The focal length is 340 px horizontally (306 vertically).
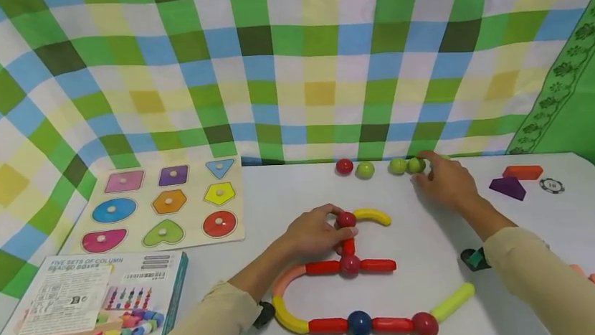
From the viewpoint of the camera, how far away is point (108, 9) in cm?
45.6

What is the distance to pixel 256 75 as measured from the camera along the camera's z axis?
56.4 centimetres

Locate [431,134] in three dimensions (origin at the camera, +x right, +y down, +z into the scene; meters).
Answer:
(0.261, -0.071, 0.655)

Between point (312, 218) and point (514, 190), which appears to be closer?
point (312, 218)

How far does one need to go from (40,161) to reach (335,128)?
50.4cm

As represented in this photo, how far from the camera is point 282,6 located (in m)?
0.47

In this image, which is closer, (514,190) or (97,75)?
(97,75)

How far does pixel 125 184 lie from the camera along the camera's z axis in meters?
0.68

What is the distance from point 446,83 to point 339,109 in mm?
182

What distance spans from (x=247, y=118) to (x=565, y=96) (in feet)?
1.88

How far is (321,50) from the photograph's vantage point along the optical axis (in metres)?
0.51

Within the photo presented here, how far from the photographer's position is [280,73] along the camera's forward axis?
0.56 meters

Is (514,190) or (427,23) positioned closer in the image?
(427,23)

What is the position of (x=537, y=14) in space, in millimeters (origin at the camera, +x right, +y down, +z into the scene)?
(357, -252, 485)

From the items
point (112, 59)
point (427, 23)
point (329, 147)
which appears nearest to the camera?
point (427, 23)

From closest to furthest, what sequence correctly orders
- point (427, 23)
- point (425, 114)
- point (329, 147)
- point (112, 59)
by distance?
point (427, 23) → point (112, 59) → point (425, 114) → point (329, 147)

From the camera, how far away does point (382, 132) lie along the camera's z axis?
2.121 ft

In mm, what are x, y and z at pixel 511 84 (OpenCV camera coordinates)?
(362, -156, 561)

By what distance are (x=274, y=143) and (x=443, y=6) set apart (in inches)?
15.64

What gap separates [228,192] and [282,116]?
0.19 metres

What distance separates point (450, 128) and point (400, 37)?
241 mm

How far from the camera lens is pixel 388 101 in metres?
0.59

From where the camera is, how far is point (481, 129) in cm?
64.5
